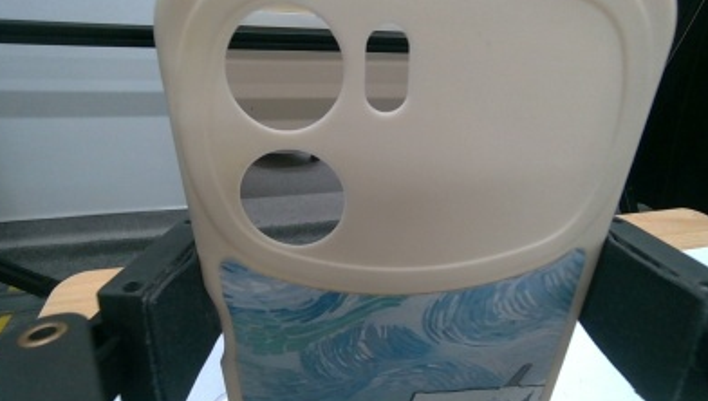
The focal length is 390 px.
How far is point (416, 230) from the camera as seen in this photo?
0.067m

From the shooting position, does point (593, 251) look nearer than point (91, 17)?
Yes

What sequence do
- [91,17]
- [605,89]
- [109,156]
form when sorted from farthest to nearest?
[109,156], [91,17], [605,89]

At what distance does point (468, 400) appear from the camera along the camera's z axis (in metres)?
0.081

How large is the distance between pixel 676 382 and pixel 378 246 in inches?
2.13

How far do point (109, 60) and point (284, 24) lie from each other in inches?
19.54

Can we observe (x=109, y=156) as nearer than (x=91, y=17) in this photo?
No

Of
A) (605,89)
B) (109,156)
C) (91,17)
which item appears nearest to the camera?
(605,89)

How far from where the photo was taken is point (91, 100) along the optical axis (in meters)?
1.123

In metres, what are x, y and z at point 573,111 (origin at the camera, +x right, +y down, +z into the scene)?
(0.035, -0.014, 0.062)

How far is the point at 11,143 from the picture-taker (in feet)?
3.670

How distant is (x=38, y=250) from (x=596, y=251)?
5.175 feet

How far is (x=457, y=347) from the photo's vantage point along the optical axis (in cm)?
7.5

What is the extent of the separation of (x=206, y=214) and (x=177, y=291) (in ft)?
0.050

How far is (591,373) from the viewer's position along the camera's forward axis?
0.959 feet

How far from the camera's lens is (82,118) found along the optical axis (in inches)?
44.84

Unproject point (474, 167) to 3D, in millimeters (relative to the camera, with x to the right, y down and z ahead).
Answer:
(19, -5, 63)

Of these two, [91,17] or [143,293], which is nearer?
[143,293]

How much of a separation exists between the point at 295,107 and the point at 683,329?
1344 mm

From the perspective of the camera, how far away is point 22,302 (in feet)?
3.597

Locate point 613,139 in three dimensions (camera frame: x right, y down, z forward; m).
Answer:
(0.043, -0.010, 0.064)

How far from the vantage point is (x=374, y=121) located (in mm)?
61

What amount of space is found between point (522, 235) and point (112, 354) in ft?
0.232
